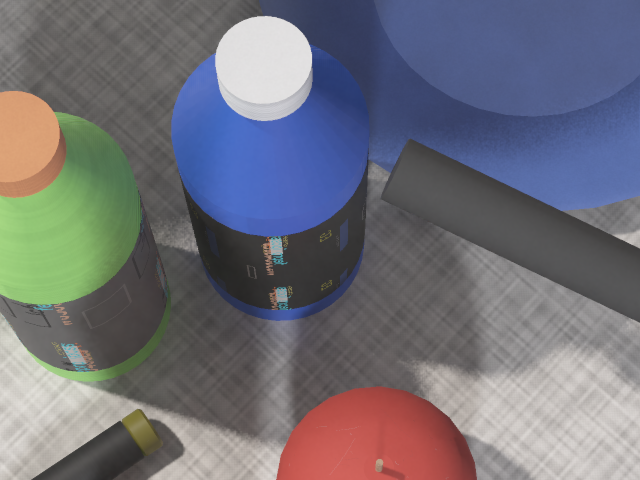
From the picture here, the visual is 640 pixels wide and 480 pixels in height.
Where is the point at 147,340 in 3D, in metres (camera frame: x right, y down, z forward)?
(-0.067, 0.039, 0.624)

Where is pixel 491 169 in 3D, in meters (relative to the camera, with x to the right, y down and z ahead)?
(0.069, -0.029, 0.649)

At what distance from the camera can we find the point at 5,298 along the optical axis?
543 mm

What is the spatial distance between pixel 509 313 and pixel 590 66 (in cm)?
11.4

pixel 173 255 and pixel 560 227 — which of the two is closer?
pixel 560 227

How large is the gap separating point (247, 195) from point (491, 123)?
0.171 meters

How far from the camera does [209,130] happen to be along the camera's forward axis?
0.523 metres

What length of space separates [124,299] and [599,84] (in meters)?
0.231

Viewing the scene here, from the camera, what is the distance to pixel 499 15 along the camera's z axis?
685 mm

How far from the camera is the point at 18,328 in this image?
585mm

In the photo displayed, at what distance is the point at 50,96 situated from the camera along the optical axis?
67.9cm

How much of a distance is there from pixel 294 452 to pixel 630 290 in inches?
5.40

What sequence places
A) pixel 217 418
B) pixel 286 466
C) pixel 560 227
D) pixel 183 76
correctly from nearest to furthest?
pixel 560 227 < pixel 286 466 < pixel 217 418 < pixel 183 76

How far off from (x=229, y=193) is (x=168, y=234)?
0.132 m

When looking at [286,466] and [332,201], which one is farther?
[286,466]

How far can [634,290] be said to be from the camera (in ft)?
1.683

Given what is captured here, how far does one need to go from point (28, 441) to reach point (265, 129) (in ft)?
0.627

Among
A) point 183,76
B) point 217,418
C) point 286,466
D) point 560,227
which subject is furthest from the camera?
point 183,76

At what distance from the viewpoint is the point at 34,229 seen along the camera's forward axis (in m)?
0.506

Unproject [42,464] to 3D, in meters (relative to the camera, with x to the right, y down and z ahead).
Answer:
(-0.108, 0.088, 0.626)

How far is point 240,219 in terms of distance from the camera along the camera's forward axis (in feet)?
1.765

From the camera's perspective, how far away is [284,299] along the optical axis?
2.026ft
